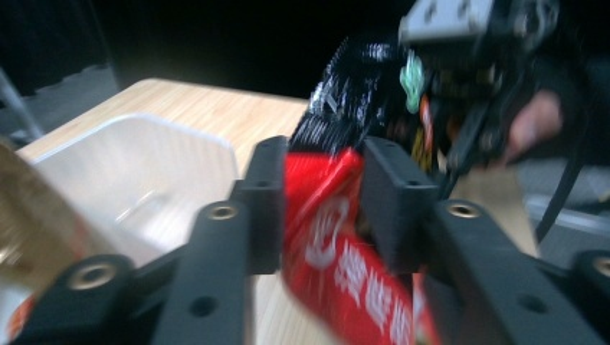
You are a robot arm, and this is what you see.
Measured from the camera, the spot at column 28, row 131 is 146.2 centimetres away.
Straight-line distance, the spot at column 28, row 131 to the spot at column 461, row 155: 190.0 centimetres.
The camera is separated from the spot at column 461, row 155 by 19.1 centimetres.
